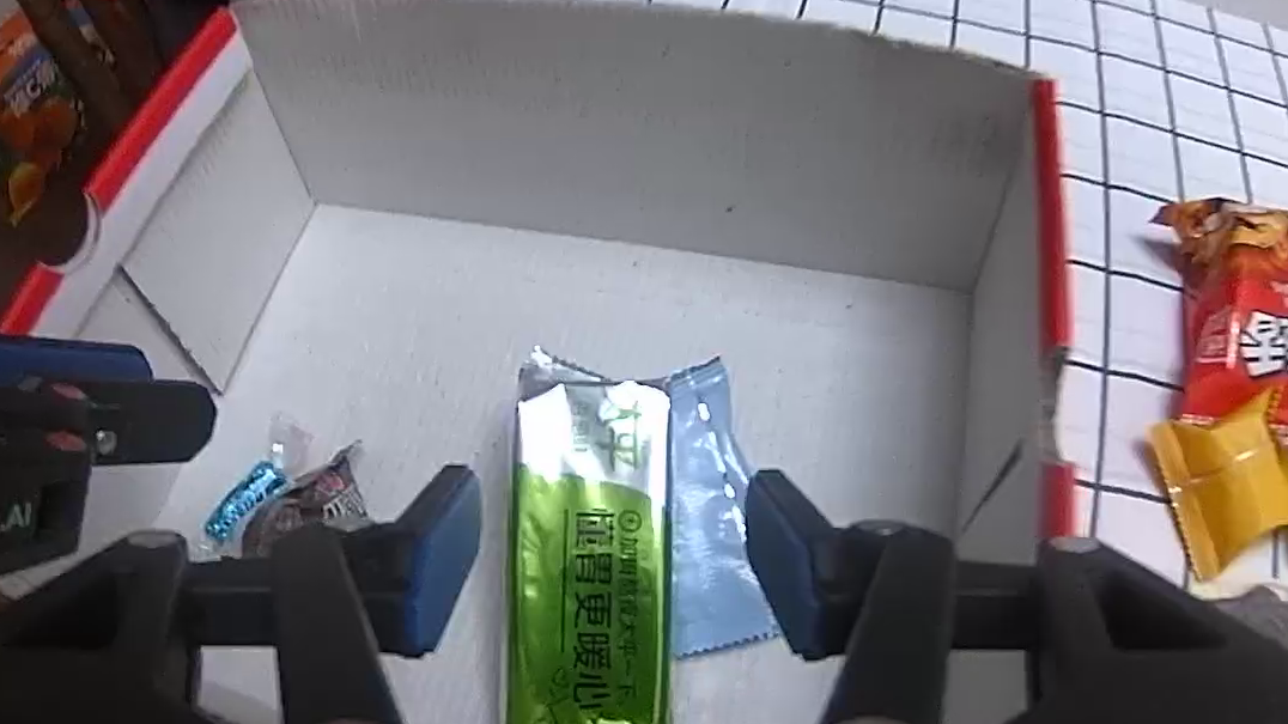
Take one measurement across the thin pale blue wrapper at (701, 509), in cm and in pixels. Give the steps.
Physical span ≈ 8.8 cm
Opposite edges: (676, 372), (727, 650)
Span in the image = √((727 - 676)² + (650 - 372)²) = 283 px
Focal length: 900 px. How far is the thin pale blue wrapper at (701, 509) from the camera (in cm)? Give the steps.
Distance from the camera = focal length · physical span / span in the image = 900 · 8.8 / 283 = 28.0 cm
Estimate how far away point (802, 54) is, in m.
0.257
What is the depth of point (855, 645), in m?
0.072
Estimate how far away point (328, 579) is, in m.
0.082
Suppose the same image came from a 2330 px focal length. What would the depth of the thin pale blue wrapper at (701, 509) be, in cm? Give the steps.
Distance from the camera = focal length · physical span / span in the image = 2330 · 8.8 / 283 = 72.5 cm
